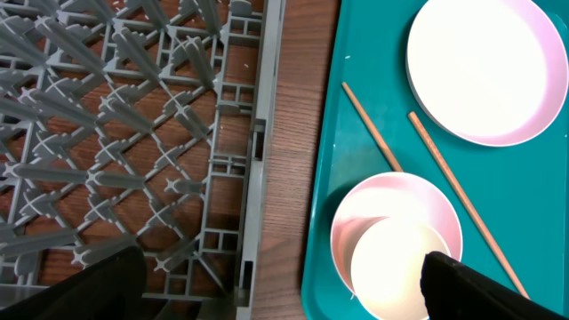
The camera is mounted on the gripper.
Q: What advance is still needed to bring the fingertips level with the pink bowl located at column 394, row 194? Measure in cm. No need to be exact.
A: 16
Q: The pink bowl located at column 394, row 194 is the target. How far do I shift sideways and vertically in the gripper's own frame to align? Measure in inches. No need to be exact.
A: 4 right, 3 down
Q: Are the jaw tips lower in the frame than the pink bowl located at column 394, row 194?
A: yes
